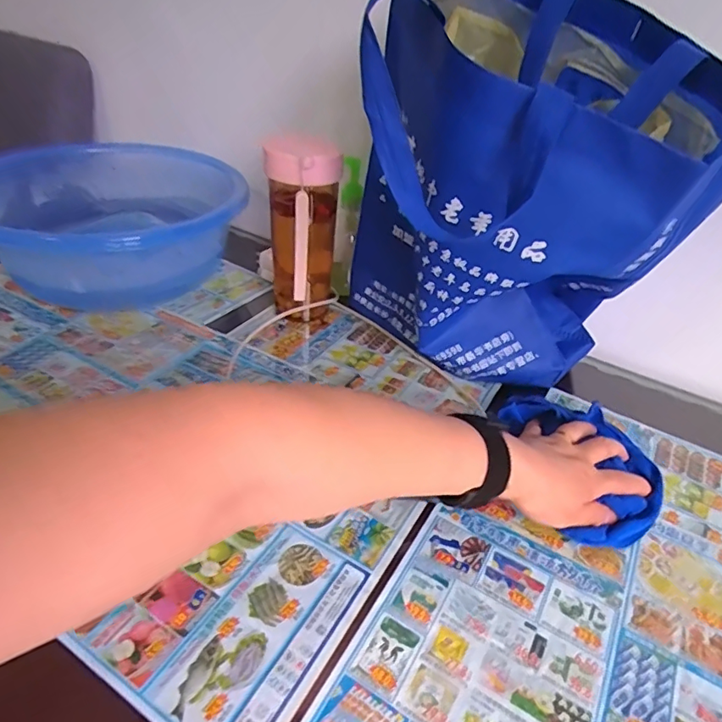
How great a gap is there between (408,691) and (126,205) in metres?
0.77

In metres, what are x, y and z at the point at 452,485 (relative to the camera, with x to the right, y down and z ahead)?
(0.059, 0.080, 0.338)

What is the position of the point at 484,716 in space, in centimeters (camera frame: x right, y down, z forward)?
(7.3, 20.9, 30.9)

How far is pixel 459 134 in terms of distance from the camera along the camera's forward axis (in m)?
0.36

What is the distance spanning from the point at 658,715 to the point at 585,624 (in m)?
0.06

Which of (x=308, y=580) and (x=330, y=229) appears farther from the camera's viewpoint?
(x=330, y=229)

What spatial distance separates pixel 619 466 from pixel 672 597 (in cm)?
10.2

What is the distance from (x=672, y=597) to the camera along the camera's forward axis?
0.38 m

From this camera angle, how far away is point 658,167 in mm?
323

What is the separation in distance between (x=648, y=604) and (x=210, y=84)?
3.189 ft

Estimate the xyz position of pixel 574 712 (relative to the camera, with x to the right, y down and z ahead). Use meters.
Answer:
(0.128, 0.211, 0.314)

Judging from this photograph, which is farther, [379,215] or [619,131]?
[379,215]

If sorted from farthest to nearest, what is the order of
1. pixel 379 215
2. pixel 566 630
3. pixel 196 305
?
pixel 196 305, pixel 379 215, pixel 566 630

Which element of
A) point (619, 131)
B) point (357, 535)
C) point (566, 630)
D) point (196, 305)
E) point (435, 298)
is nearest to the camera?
point (619, 131)

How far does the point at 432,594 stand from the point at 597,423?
0.23 metres

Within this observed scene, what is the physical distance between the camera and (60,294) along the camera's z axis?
60.4cm

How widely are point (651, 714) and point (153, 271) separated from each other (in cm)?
57.7

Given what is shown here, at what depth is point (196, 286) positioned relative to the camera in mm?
666

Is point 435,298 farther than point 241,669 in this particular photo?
Yes

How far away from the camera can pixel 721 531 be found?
429mm

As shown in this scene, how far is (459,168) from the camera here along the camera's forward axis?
0.38 metres

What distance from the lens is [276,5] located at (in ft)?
3.04

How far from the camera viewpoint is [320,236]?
23.35 inches
